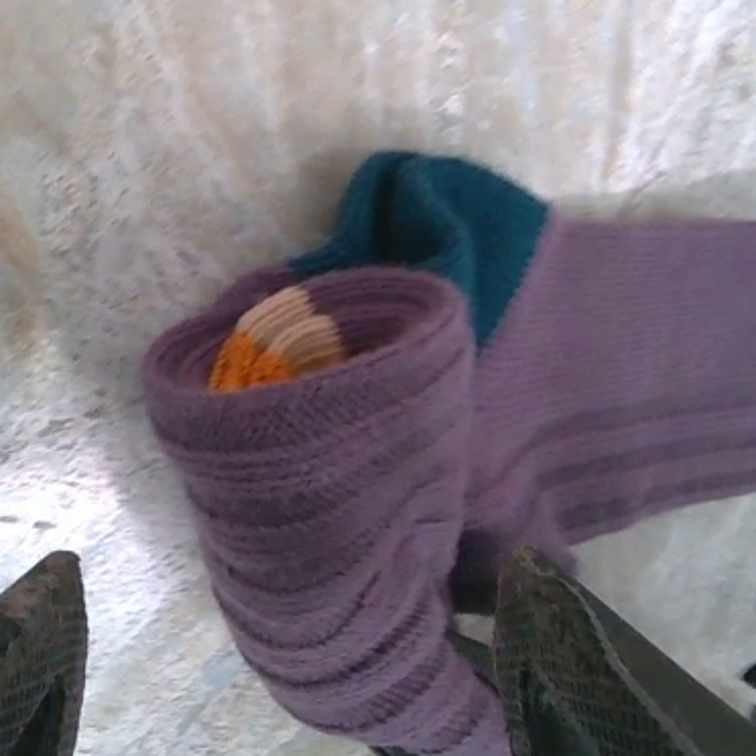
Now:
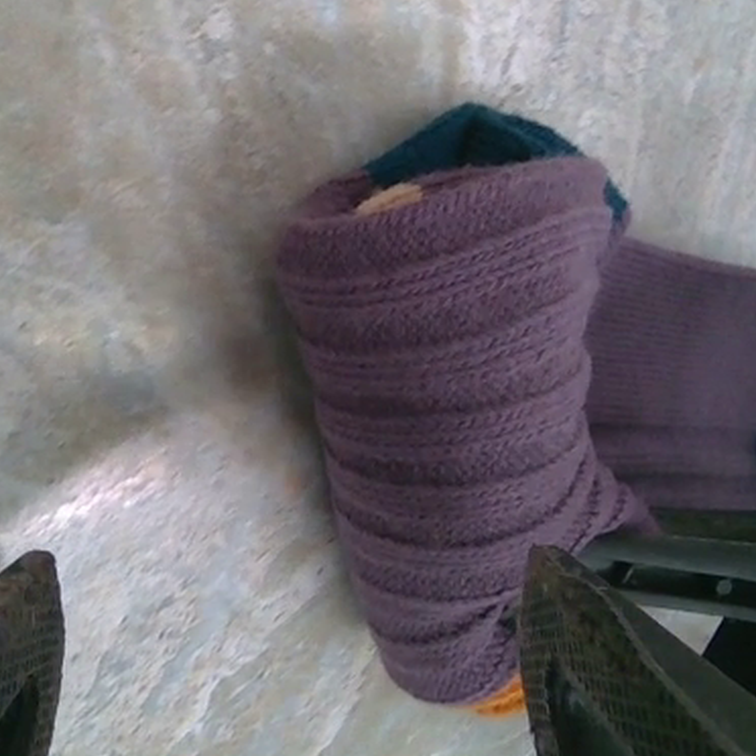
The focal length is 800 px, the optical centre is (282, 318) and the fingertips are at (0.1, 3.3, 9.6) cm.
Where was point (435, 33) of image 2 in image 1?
[605, 125]
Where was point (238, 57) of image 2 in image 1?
[463, 130]
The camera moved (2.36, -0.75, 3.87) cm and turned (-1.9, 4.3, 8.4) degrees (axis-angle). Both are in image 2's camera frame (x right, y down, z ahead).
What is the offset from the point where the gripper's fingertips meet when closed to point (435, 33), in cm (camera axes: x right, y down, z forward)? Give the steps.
Match in image 1: (605, 125)
Lens distortion: small
Without the rotation = (605, 125) rotated by (1.9, -4.3, -8.4) degrees = (507, 62)
Shift in x = 507 - 435 = 72 px
Pixels from centre = 507 - 282 = 225 px
Depth = (focal length * move right - pixels from centre * move ahead) / shift = (800 * 2.36 - 225 * 3.87) / 72 = (1888 - 870.75) / 72 = 1017.25 / 72 = 14.1 cm
Right of the camera = (x - centre x) * depth / focal length = (435 - 282) * 14.1 / 800 = 2.7 cm
Down from the camera = (y - centre y) * depth / focal length = (33 - 318) * 14.1 / 800 = -5.0 cm
From the fingertips = (right, down, depth) - fingertips = (2.7, -5.0, 14.1) - (0.1, 3.3, 9.6) = (2.6, -8.3, 4.5) cm
Is that point where the fingertips would close? no
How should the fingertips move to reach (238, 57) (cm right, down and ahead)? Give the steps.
Match in image 1: (463, 130)
Lens distortion: small
Without the rotation = (463, 130) rotated by (1.9, -4.3, -8.4) degrees = (371, 84)
Shift in x = 371 - 238 = 133 px
Pixels from centre = 371 - 282 = 89 px
Depth = (focal length * move right - pixels from centre * move ahead) / shift = (800 * 2.36 - 89 * 3.87) / 133 = (1888 - 344.43) / 133 = 1543.57 / 133 = 11.6 cm
Right of the camera = (x - centre x) * depth / focal length = (238 - 282) * 11.6 / 800 = -0.6 cm
Down from the camera = (y - centre y) * depth / focal length = (57 - 318) * 11.6 / 800 = -3.8 cm
From the fingertips = (right, down, depth) - fingertips = (-0.6, -3.8, 11.6) - (0.1, 3.3, 9.6) = (-0.7, -7.1, 2.0) cm
Is that point where the fingertips would close? no
